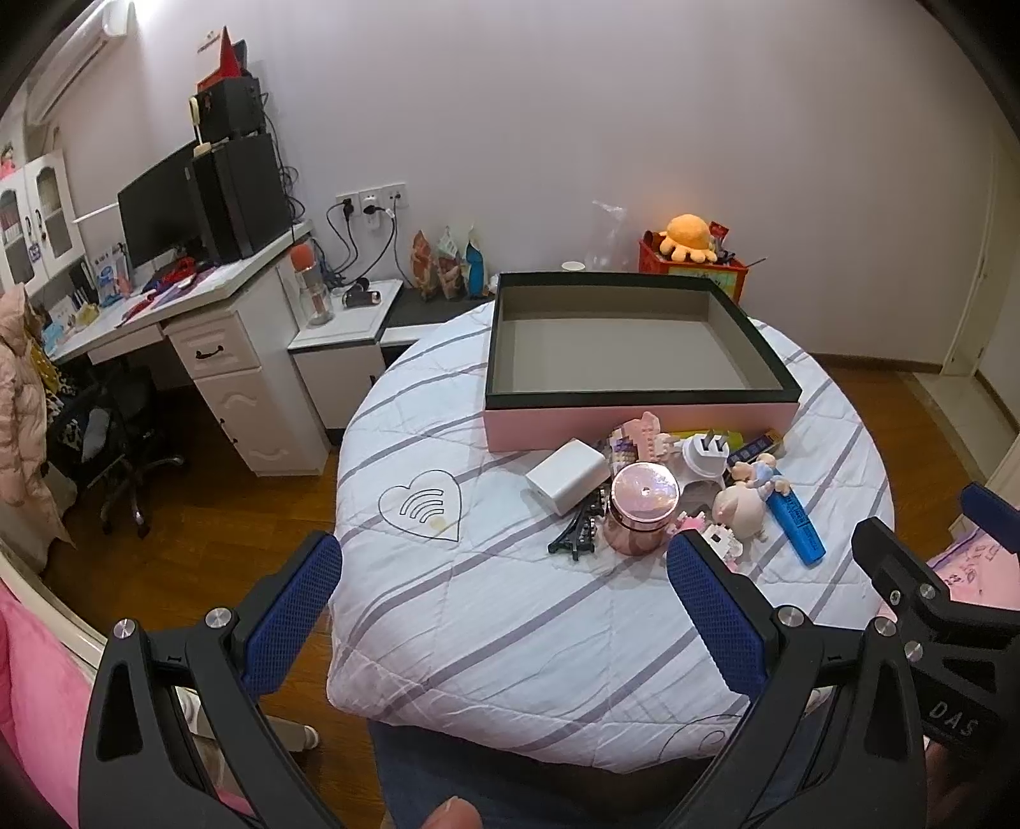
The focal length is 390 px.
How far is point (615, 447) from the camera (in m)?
0.294
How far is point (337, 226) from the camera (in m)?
1.167
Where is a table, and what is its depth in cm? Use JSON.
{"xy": [510, 612], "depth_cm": 22.6}
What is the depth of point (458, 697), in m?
0.192
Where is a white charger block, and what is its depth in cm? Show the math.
Position in the image: (566, 474)
Edge pixels: (539, 499), (597, 450)
Size in pixels = √((597 - 539)² + (499 - 450)²) = 76 px
Actual size ≈ 5.5 cm
Distance from the camera = focal length · actual size / size in pixels = 390 · 5.5 / 76 = 28.2 cm
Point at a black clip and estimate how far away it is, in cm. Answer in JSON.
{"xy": [576, 530], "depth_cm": 25.9}
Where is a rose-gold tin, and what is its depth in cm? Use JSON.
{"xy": [642, 503], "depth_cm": 22.8}
